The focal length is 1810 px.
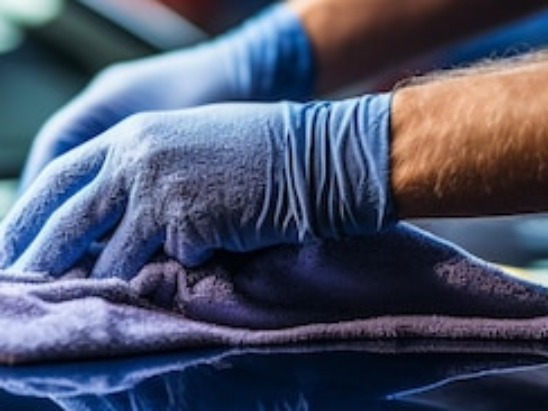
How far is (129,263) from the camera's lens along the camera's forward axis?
116cm

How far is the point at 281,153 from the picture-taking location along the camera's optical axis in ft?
3.83

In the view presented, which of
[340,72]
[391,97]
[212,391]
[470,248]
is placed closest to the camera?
[212,391]

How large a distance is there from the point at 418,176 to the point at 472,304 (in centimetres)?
9

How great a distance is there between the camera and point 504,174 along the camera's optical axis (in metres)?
1.15

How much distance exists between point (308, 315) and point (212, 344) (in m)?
0.07

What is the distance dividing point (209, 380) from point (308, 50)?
2.81 feet

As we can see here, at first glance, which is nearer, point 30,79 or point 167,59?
point 167,59

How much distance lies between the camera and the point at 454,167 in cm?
116

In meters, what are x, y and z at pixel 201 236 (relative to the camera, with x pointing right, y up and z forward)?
(-0.05, -0.02, 1.15)

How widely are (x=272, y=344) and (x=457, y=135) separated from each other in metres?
0.18

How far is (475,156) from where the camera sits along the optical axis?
1150mm

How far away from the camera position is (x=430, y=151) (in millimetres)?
1168

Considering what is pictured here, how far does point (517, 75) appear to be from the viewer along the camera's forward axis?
1175mm

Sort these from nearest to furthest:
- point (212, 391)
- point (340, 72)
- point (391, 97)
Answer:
point (212, 391), point (391, 97), point (340, 72)

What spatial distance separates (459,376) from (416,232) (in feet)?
0.50

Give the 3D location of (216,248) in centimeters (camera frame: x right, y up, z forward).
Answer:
(-4, -3, 117)

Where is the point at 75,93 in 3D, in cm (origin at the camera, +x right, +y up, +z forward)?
(-23, 13, 208)

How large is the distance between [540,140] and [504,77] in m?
0.06

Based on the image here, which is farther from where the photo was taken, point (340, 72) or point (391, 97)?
point (340, 72)

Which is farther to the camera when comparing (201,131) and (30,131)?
(30,131)

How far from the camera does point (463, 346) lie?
1158 millimetres

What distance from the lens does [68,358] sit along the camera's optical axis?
108 centimetres
